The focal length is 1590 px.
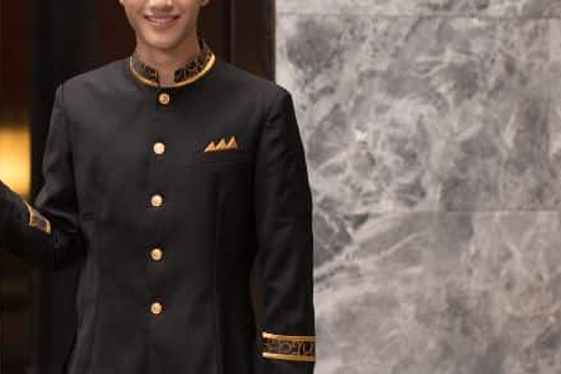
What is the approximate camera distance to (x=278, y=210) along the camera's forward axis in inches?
98.9

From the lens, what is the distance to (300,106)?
381 centimetres

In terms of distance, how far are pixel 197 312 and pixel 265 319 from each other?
4.4 inches

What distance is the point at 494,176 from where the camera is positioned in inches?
158

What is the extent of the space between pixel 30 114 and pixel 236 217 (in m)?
3.70

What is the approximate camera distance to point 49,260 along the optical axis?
2.57m

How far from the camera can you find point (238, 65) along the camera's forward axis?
3.83m

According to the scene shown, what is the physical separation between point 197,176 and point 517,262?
1709mm

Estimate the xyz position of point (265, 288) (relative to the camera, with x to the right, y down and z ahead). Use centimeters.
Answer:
(-2, 16, 254)

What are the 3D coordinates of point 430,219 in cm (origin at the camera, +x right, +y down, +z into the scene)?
(37, 8, 395)

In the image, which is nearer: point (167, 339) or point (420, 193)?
point (167, 339)

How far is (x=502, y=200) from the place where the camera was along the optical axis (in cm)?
402

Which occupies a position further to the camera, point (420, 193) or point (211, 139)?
point (420, 193)

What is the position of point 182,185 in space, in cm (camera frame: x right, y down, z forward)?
(-15, 0, 250)

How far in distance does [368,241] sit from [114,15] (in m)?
1.61

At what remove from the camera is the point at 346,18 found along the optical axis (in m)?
3.85

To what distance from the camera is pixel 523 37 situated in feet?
13.2

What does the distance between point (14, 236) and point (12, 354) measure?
4.00m

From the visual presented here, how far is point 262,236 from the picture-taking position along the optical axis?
2.52 meters

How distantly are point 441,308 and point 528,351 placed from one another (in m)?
0.27
